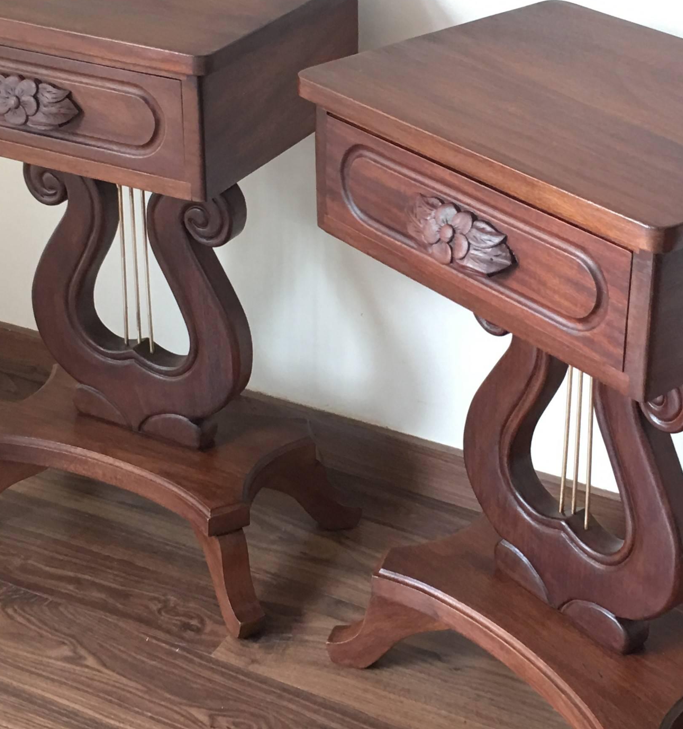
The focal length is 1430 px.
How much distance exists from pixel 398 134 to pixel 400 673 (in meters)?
0.68

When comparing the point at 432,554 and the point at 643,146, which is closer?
the point at 643,146

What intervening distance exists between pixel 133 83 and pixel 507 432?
1.64 feet

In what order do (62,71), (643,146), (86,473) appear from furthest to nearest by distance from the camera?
(86,473) > (62,71) > (643,146)

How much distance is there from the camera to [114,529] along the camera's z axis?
1.85 meters

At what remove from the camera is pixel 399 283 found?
1796 millimetres

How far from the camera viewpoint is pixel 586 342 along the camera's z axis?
1.11 metres

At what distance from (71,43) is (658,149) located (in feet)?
1.90

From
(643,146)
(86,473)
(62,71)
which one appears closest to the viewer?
(643,146)

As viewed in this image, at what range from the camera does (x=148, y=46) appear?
1.34 metres

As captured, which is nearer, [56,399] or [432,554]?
[432,554]

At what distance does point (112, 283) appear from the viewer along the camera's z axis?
6.70ft

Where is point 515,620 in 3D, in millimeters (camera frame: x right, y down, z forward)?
(178, 260, 1446)

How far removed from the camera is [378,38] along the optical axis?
66.2 inches

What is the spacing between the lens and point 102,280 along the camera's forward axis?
2.05 m

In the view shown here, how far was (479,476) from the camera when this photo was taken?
1.49 m

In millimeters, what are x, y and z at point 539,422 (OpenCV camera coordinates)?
(244, 72, 1753)

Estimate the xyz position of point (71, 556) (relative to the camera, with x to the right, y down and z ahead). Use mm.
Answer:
(-338, 240, 1798)

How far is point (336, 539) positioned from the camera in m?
1.83

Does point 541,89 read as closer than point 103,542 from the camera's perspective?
Yes

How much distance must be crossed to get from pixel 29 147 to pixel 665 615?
80 cm

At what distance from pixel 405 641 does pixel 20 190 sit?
0.87 meters

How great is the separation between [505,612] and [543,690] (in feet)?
0.30
